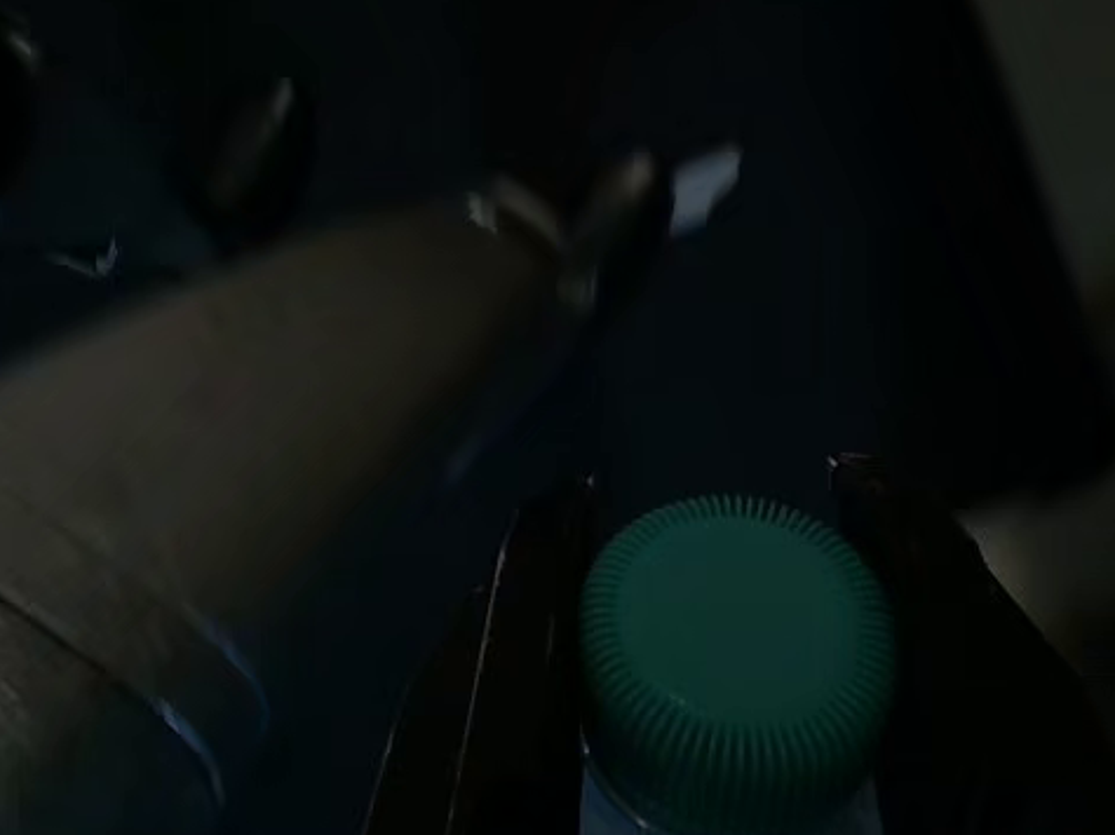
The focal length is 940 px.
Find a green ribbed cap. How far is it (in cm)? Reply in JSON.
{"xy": [738, 655], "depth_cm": 7.5}
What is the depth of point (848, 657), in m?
0.076
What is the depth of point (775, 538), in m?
0.085
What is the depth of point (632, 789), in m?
0.077
